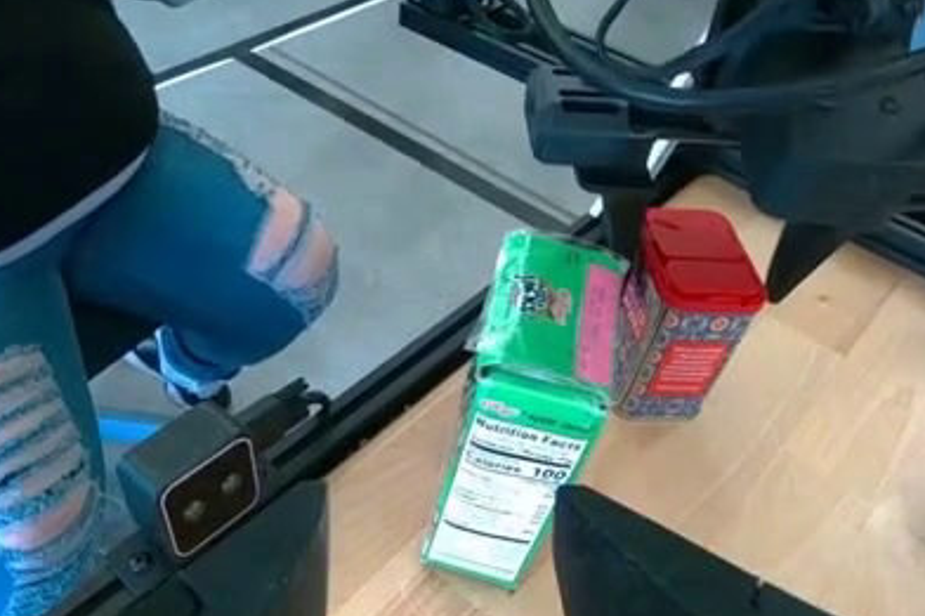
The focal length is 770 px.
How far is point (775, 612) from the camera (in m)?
0.068
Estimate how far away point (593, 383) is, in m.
0.230
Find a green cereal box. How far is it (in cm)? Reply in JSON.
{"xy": [532, 416], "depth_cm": 23.2}
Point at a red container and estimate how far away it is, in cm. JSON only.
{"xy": [694, 310], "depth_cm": 32.5}
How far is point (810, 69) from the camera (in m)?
0.259
